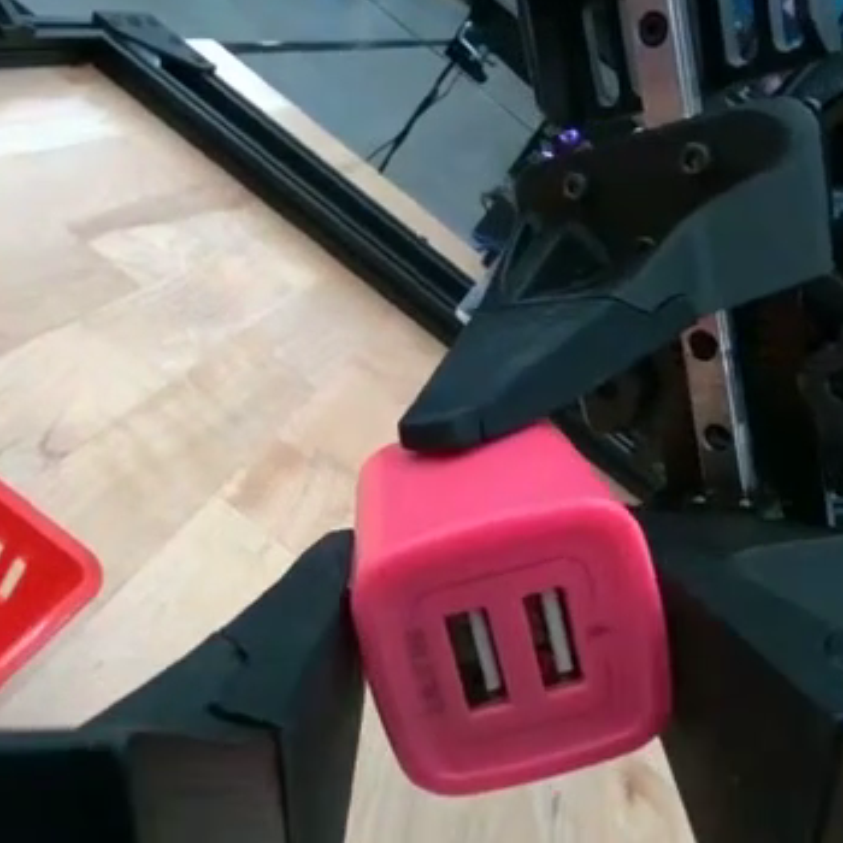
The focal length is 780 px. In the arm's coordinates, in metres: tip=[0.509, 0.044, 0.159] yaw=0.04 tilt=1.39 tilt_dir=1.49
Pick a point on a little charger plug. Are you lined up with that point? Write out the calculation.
Little charger plug: pixel (504, 584)
Spot straight below the gripper: (495, 558)
Offset right in the image ≈ -0.011 m
Offset up in the image ≈ -0.023 m
Image right, in the arm's axes = (cos(yaw), sin(yaw)) = (cos(0.04), sin(0.04)) = (0.999, 0.040)
Image up, in the arm's axes = (-sin(yaw), cos(yaw)) = (-0.040, 0.999)
Move = offset right × image right + offset up × image up = -0.011 × (0.999, 0.040) + (-0.023) × (-0.040, 0.999) = (-0.010, -0.023) m
Target = tip + move = (0.509, 0.044) + (-0.010, -0.023) = (0.499, 0.021) m
Distance to move = √((-0.010)² + (-0.023)²) = 0.025 m
Lined up (within 0.02 m)? 0.025 ≥ 0.02, so no
